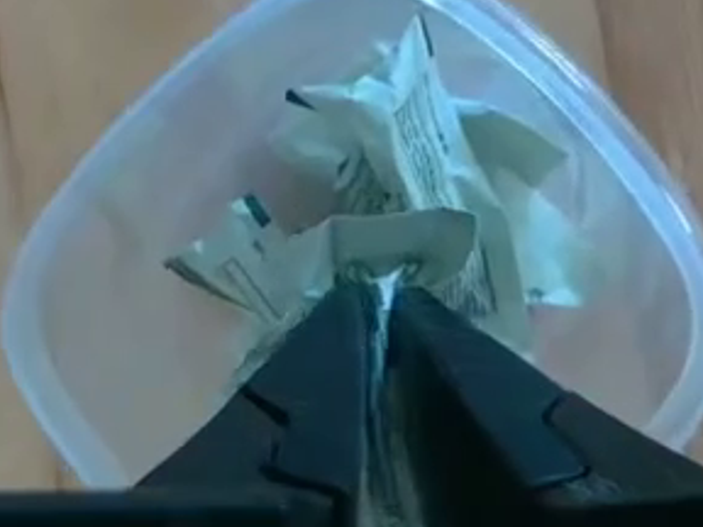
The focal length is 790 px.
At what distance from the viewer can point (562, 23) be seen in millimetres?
152

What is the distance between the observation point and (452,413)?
3.26 inches

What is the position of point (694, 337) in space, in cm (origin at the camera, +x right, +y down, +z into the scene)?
(6.7, 1.4, 16.0)

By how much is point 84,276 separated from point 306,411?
105 mm

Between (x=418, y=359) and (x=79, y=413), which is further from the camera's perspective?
(x=79, y=413)

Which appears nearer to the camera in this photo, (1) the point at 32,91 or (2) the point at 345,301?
(2) the point at 345,301

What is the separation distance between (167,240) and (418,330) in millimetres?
80

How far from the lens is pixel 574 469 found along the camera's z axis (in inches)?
2.55

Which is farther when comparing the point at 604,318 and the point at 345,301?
the point at 604,318

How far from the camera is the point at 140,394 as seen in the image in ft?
0.548

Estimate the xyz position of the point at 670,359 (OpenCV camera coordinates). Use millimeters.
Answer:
(63, 19, 161)

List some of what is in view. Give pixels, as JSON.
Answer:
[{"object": "crumpled Stevia sachet", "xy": [384, 262]}]

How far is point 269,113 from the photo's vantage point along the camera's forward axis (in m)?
0.155

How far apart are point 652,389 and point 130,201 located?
11.1 centimetres

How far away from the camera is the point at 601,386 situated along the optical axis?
0.163 metres

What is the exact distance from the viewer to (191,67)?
0.507ft

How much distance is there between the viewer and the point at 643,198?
0.155m
